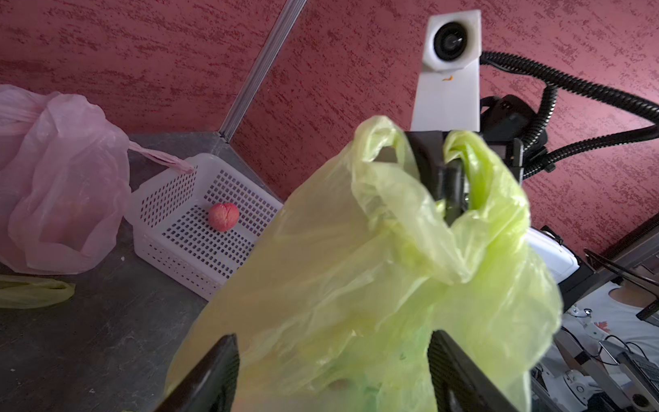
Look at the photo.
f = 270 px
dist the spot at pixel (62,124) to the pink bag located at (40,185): 7cm
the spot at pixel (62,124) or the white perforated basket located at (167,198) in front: the spot at pixel (62,124)
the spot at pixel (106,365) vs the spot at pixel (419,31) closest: the spot at pixel (106,365)
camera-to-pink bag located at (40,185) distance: 32cm
